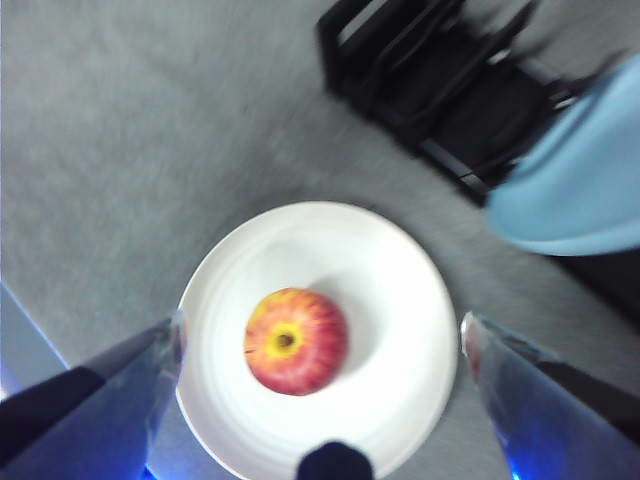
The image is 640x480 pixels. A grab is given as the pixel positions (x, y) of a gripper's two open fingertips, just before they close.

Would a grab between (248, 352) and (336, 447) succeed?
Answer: No

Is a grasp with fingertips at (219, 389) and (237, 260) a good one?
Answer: No

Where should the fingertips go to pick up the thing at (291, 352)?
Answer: [[283, 410], [314, 278]]

